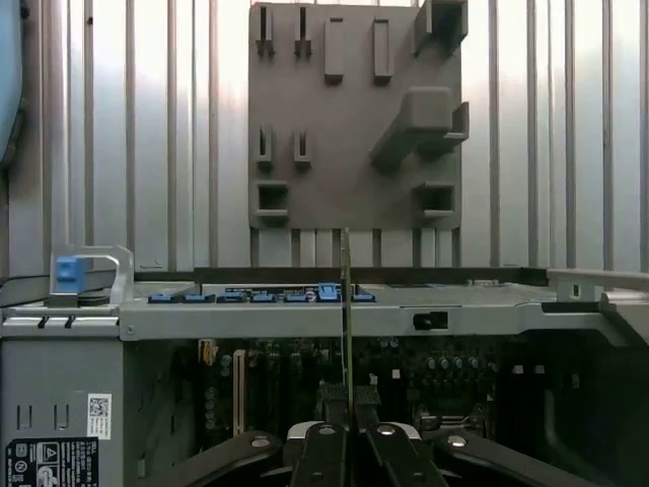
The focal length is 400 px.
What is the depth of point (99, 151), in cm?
38.3
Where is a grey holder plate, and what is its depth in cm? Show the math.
Position in the image: (335, 71)
Edges: (249, 114), (467, 114)
Apparent span = 467 - 249 = 218 px
Real span: about 20.0 cm
Distance from the camera = focal length * real span / apparent span = 400 * 20.0 / 218 = 36.7 cm
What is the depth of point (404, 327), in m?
0.226
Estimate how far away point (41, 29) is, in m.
0.380
